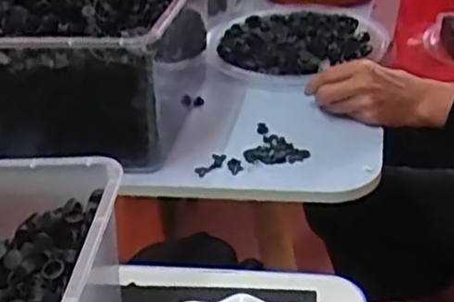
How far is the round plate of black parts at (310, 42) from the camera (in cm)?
90.0
